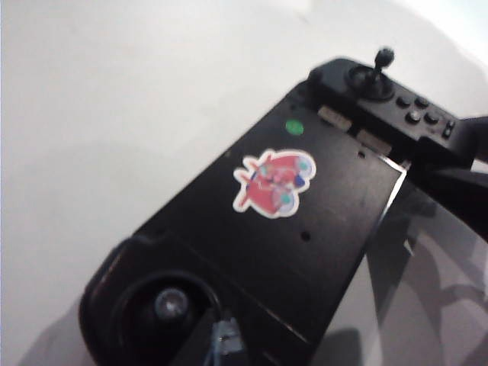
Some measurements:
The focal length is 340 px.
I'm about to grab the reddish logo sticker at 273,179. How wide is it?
1.4 in

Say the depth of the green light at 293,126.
7.6 in

